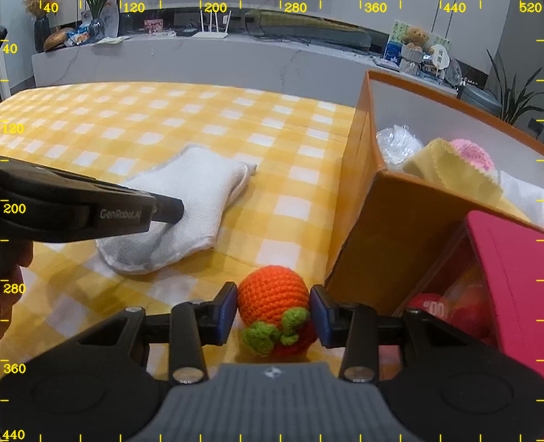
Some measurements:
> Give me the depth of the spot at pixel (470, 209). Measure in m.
roughly 0.112 metres
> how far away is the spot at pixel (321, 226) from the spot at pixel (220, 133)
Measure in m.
roughly 0.184 metres
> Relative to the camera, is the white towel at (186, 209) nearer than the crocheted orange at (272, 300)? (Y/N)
N
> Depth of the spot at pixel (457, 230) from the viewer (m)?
roughly 0.118 metres
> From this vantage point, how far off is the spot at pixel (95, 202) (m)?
roughly 0.103 metres
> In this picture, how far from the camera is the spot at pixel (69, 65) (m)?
roughly 1.558 metres
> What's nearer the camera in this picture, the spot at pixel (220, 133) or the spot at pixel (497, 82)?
the spot at pixel (220, 133)
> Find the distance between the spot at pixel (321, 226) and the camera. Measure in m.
roughly 0.255 metres
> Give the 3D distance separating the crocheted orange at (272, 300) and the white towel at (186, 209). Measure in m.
roughly 0.110 metres
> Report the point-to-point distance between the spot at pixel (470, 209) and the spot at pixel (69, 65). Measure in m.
roughly 2.463 metres
